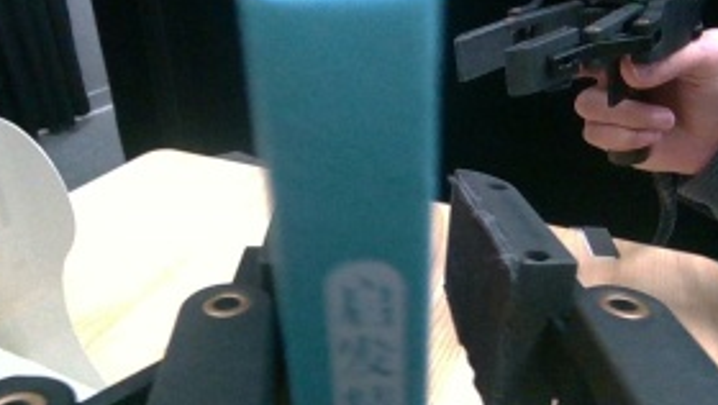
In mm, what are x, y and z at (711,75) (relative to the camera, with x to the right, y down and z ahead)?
(193, -70, 309)

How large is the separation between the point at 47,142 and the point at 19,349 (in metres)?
2.227

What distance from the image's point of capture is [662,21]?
27.6cm

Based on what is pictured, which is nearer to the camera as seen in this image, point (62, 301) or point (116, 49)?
point (62, 301)

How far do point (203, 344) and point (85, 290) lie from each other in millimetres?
410

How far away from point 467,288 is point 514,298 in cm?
1.8

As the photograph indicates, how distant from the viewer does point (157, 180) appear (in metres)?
0.594

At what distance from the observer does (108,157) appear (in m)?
2.275

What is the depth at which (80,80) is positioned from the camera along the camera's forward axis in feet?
7.566

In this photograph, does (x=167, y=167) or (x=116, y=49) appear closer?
(x=167, y=167)

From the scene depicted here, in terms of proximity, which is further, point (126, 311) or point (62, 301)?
point (126, 311)

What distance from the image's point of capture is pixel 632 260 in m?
0.461

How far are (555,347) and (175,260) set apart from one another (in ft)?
1.390

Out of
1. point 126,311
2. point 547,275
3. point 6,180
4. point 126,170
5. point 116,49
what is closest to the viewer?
point 547,275

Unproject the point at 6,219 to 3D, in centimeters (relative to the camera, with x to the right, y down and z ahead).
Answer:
(-19.1, 0.9, 29.4)

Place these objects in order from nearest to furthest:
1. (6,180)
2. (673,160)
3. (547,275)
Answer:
(547,275), (6,180), (673,160)

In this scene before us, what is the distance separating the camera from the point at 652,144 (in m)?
0.350

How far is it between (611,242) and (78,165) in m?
2.170

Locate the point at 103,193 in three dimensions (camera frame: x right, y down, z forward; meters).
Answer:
(-0.264, -0.009, 0.566)

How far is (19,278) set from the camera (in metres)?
0.313

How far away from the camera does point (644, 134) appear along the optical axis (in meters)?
0.334

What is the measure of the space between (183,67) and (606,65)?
1280 millimetres

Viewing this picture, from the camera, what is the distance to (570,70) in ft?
0.909
